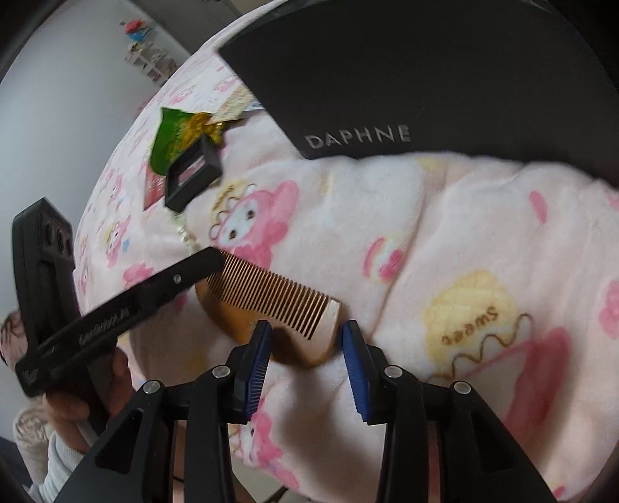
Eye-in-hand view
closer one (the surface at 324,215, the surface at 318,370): The surface at 318,370
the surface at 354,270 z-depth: 116 mm
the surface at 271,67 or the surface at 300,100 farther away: The surface at 300,100
